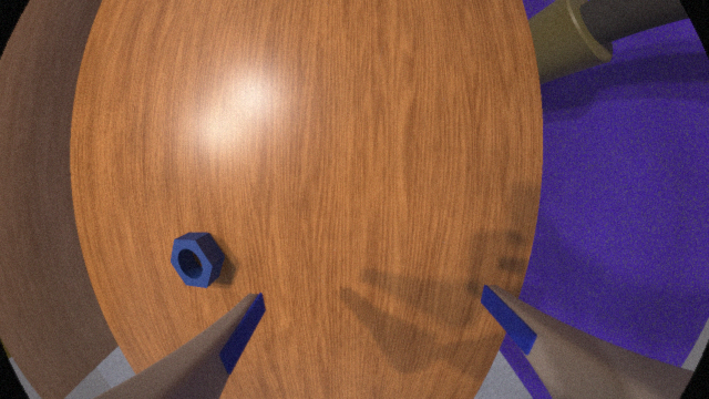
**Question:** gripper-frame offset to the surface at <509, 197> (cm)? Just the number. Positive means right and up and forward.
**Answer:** (+11.1, +3.7, +6.8)

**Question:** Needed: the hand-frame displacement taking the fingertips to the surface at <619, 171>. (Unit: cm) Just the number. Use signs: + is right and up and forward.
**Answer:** (+37.9, +7.2, +10.0)

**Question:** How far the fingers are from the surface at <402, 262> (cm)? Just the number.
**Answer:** 7.4

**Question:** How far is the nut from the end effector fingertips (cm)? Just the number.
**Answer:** 15.6

